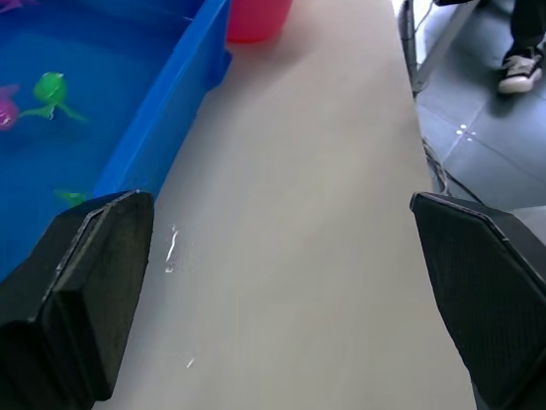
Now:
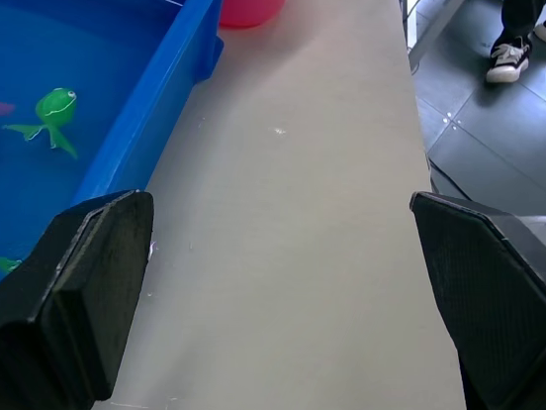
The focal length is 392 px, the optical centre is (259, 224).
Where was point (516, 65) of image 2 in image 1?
[528, 75]
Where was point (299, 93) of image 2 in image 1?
[303, 98]
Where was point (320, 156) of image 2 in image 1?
[325, 154]
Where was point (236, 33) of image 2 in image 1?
[243, 46]
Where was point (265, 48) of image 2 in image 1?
[271, 59]
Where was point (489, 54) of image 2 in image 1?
[500, 67]
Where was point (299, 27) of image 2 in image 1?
[302, 39]
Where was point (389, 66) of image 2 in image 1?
[389, 71]
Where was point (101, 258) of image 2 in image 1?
on the gripper
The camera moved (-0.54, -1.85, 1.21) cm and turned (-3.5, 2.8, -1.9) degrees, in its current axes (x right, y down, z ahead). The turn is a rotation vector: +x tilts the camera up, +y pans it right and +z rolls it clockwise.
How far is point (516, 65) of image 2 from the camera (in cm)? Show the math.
In image 1: (528, 75)
Lens distortion: small
Without the rotation = (528, 75) rotated by (3.5, -2.8, 1.9) degrees = (512, 61)
Parallax in x = 512 - 516 = -4 px, too small to triangulate
Estimated depth ≈ 155.7 cm
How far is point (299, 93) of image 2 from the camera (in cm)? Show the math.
In image 1: (303, 98)
Lens distortion: small
Without the rotation = (303, 98) rotated by (3.5, -2.8, 1.9) degrees = (289, 73)
Parallax in y = 73 - 93 = -20 px
Pixels from centre = 73 - 224 = -151 px
Depth = (focal length × move down - pixels from centre × move ahead) / parallax = (392 × (-1.85) - (-151) × 1.21) / (-20) = (-725.2 - (-182.71)) / (-20) = -542.49 / (-20) = 27.1 cm
